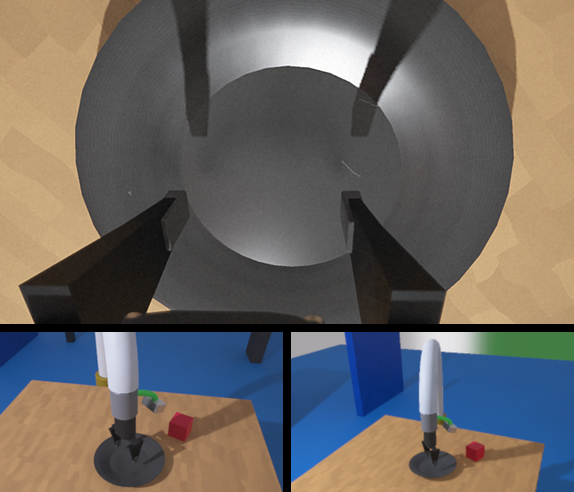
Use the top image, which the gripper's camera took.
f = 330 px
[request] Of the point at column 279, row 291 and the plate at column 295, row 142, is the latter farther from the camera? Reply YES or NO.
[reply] NO
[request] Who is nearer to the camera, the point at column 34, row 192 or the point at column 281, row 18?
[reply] the point at column 281, row 18
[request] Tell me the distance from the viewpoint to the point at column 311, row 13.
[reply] approximately 0.118 metres
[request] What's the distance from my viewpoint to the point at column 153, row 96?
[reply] approximately 0.133 metres
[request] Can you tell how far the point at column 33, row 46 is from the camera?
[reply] approximately 0.138 metres
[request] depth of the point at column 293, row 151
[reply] approximately 0.148 metres
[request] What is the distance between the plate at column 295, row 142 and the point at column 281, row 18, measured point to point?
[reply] approximately 0.051 metres
